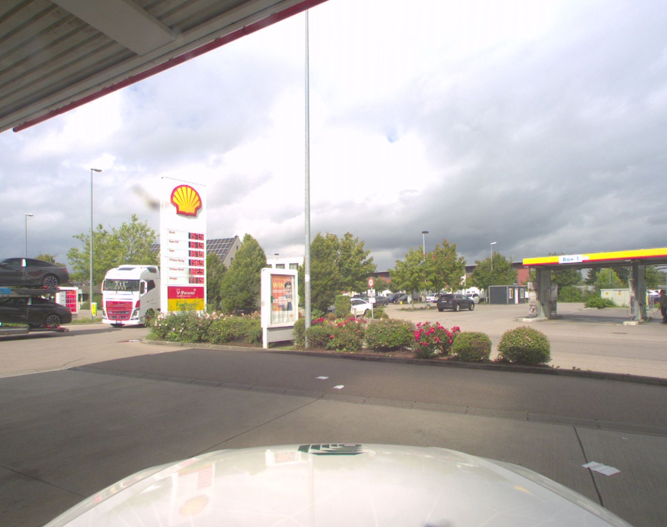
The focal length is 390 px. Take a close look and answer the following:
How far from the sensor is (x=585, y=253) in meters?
21.2

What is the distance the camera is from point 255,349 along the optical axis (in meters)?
12.0

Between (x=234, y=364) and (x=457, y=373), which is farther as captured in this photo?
(x=234, y=364)

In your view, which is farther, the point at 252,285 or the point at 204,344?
the point at 252,285

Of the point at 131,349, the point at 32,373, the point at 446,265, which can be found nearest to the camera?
the point at 32,373

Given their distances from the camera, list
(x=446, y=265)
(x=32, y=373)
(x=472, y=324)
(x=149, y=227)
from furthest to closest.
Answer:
(x=149, y=227)
(x=446, y=265)
(x=472, y=324)
(x=32, y=373)

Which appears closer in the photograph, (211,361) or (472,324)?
(211,361)

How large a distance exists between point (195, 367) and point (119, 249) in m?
58.6

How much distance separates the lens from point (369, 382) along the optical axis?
7087mm

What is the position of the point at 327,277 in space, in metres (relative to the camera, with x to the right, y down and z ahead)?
(-0.45, 1.02, 26.65)

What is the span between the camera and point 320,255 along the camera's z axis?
2732 cm

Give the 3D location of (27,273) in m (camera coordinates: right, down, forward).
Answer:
(-13.93, 0.47, 17.42)

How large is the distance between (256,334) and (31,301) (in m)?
12.1

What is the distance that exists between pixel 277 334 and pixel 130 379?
577cm

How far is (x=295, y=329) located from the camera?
12976 millimetres

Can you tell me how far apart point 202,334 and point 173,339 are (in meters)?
1.21

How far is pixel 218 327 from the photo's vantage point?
13.5 m

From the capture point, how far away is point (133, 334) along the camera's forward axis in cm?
2007

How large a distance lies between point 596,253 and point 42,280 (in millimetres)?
27541

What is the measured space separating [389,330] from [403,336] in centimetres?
40

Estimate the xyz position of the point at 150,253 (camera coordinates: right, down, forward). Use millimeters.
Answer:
(-28782, -1538, 60961)

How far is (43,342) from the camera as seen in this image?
1627cm

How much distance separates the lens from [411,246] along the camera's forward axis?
128ft
